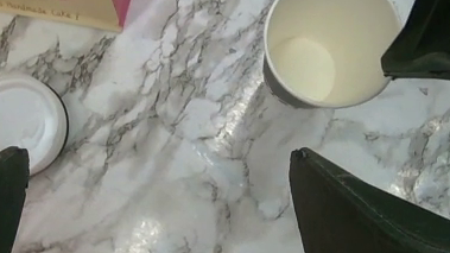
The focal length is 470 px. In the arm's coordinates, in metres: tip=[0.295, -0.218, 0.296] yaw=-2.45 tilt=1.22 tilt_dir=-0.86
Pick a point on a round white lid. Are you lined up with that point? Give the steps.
Round white lid: at (13, 109)
Where the gripper would land if it went straight down: (188, 223)
Gap right in the image ≈ -0.154 m
Gap up in the image ≈ 0.096 m
Image right, in the arm's axes = (cos(yaw), sin(yaw)) = (cos(-2.45), sin(-2.45)) = (-0.770, -0.638)
Image up, in the arm's axes = (-sin(yaw), cos(yaw)) = (0.638, -0.770)
Move = gap right · image right + gap up · image up = -0.154 · (-0.770, -0.638) + 0.096 · (0.638, -0.770) = (0.180, 0.024) m
New position = tip + move = (0.295, -0.218) + (0.180, 0.024) = (0.475, -0.194) m
Length of the move = √(0.180² + 0.024²) = 0.182 m
Lined up (within 0.02 m)? 0.182 ≥ 0.02, so no
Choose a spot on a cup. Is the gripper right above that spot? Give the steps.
Cup: at (333, 23)
Where the gripper would land if it went straight down: (188, 223)
Gap right in the image ≈ 0.114 m
Gap up in the image ≈ 0.138 m
Image right, in the arm's axes = (cos(yaw), sin(yaw)) = (cos(-2.45), sin(-2.45)) = (-0.770, -0.638)
Image up, in the arm's axes = (-sin(yaw), cos(yaw)) = (0.638, -0.770)
Move = gap right · image right + gap up · image up = 0.114 · (-0.770, -0.638) + 0.138 · (0.638, -0.770) = (0.000, -0.179) m
New position = tip + move = (0.295, -0.218) + (0.000, -0.179) = (0.295, -0.397) m
Length of the move = √(0.000² + (-0.179)²) = 0.179 m
Lined up (within 0.02 m)? 0.179 ≥ 0.02, so no
